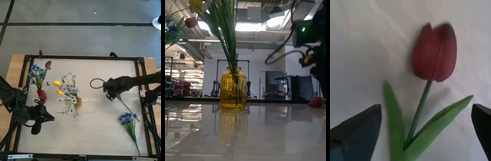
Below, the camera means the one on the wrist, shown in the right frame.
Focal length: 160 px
Q1. how far is the dark red tulip at x=434, y=46 away from the gripper tips
Measure in m.
A1. 0.061 meters.

